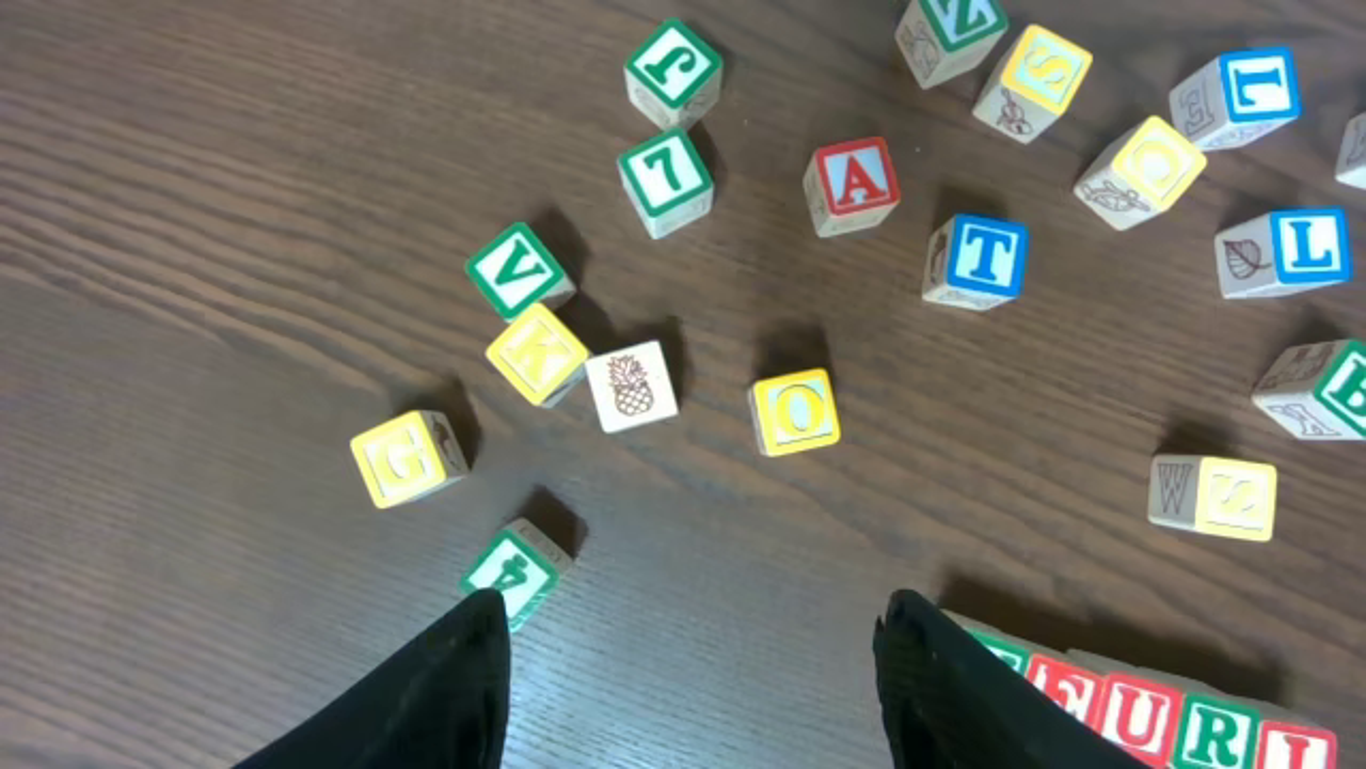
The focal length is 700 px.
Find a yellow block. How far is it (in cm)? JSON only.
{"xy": [538, 353], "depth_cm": 27.3}
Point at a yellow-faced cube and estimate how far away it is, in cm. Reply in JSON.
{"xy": [795, 413], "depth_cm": 27.1}
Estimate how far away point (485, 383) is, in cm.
30.3
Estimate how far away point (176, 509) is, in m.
0.298
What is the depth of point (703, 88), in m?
0.286
